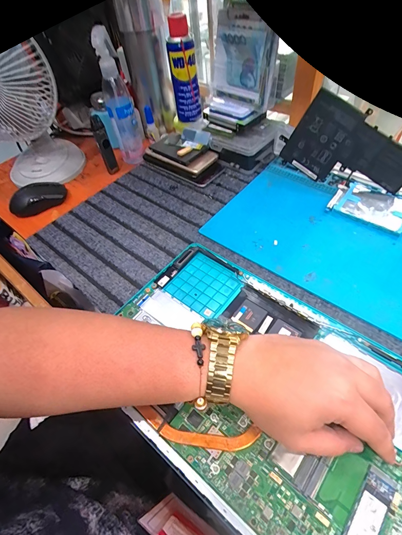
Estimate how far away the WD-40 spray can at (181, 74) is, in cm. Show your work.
Edge pixels: (175, 12), (191, 122)
Physical span ≈ 21.1 cm
Span in pixels = √((191 - 175)² + (122 - 12)²) = 111 px
Focal length ≈ 290 px
Distance from the camera = focal length × physical span / span in pixels = 290 × 21.1 / 111 = 55.1 cm
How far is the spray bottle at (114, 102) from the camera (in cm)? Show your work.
Edge pixels: (93, 27), (139, 162)
Physical span ≈ 27.0 cm
Span in pixels = √((139 - 93)² + (162 - 27)²) = 143 px
Distance from the camera = focal length × physical span / span in pixels = 290 × 27.0 / 143 = 54.8 cm
